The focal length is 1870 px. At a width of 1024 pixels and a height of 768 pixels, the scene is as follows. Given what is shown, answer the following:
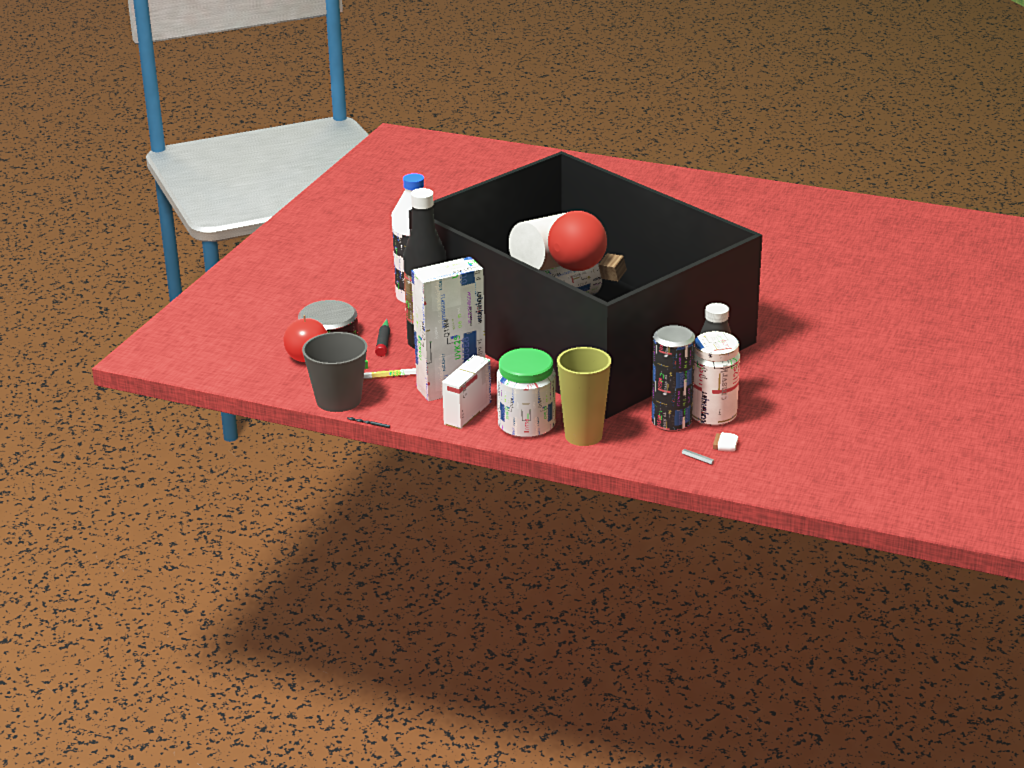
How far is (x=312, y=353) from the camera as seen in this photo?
251.5 cm

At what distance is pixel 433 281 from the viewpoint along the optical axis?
2.440m

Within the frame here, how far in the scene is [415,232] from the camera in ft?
8.437

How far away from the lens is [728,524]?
3373mm

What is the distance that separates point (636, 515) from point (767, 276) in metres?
0.719

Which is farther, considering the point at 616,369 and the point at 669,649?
the point at 669,649

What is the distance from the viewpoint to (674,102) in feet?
16.750

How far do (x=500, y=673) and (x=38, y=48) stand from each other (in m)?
3.229

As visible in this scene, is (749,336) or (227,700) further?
(227,700)

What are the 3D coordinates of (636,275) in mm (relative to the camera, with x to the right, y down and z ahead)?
(185, -162, 2784)

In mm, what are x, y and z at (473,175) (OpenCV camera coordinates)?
(-65, -353, 3164)

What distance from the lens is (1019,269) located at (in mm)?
2835

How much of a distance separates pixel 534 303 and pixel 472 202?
0.920 feet

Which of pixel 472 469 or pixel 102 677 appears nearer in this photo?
pixel 102 677

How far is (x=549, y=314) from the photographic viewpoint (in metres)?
2.491

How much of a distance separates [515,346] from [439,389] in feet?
0.423

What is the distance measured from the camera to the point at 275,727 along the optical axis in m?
2.917
